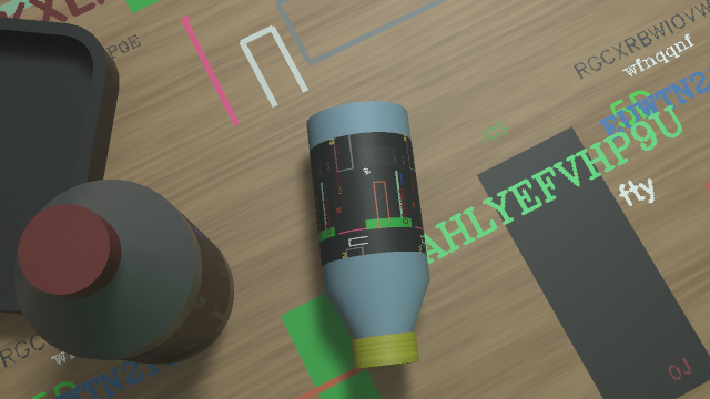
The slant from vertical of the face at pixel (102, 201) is 37°.
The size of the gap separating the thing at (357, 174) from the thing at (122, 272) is 45 mm.
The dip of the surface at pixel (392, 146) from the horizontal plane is 34°.
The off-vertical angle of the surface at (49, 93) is 90°.
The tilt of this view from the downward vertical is 13°.
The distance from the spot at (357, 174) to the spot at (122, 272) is 122 mm.
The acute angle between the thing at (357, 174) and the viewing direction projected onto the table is 5°.
